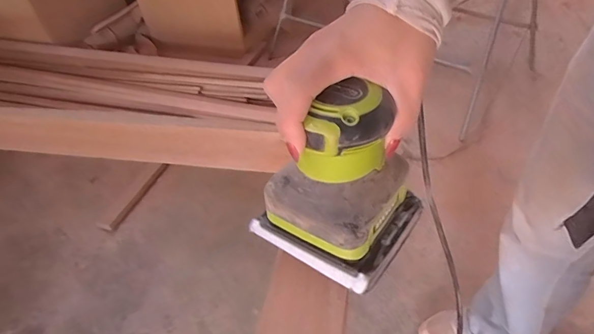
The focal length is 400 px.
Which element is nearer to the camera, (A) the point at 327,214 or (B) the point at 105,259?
(A) the point at 327,214

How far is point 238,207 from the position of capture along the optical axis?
119.9 cm

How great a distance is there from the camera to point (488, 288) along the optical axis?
0.859m

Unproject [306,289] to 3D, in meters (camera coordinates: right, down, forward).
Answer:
(0.008, 0.101, 0.328)

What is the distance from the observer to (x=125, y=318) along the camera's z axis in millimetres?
1014

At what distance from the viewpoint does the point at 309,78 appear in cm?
23.9

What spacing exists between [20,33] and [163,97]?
33.52 inches

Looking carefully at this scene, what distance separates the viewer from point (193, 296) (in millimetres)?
1046

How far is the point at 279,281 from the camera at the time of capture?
0.339m

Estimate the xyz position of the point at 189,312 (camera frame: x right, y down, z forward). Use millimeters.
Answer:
(-272, 369, 1012)

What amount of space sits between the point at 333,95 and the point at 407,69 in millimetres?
53

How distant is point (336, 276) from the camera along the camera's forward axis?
29.4 cm

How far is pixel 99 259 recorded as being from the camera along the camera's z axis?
1146 mm

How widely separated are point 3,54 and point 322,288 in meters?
1.986

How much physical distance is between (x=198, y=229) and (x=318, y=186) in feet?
3.232

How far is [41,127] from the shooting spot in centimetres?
59.5

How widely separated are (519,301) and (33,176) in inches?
59.07

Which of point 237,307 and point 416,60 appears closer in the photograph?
point 416,60

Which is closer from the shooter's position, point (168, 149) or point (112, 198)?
point (168, 149)

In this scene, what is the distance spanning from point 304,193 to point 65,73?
66.08 inches

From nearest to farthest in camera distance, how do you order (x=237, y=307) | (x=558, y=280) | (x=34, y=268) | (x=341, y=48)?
(x=341, y=48) < (x=558, y=280) < (x=237, y=307) < (x=34, y=268)

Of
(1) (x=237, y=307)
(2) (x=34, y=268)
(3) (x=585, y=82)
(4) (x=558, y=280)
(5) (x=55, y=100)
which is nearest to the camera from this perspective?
(3) (x=585, y=82)

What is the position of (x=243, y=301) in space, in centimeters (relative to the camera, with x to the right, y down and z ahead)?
(-13.3, 33.2, 98.8)
